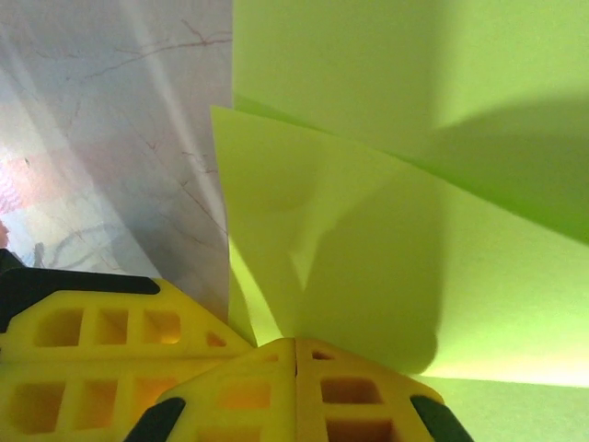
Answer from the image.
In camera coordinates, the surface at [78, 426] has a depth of 7.6cm.
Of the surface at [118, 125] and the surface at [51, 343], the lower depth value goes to the surface at [51, 343].
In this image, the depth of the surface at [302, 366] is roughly 7.4cm.
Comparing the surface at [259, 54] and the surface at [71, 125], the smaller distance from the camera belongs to the surface at [259, 54].
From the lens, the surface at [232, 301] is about 10.5cm away.
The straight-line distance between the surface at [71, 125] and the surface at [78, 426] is 10.7cm.
